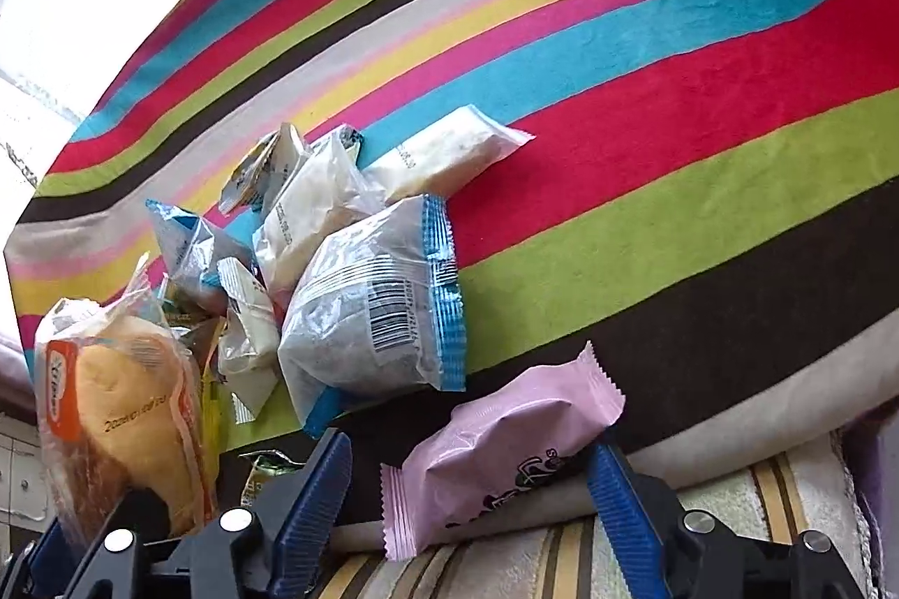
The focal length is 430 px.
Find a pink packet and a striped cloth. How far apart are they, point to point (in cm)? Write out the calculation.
Pink packet: at (500, 442), depth ≈ 10.8 cm
Striped cloth: at (776, 145), depth ≈ 12.7 cm
Difference across the image ≈ 15.4 cm
Depth difference = 12.7 - 10.8 = 1.9 cm
Total distance = sqrt(difference across the image^2 + depth difference^2) = sqrt(15.4^2 + 1.9^2) = 15.5 cm
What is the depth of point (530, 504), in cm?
12.5
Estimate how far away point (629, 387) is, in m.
0.13
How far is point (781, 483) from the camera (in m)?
0.10
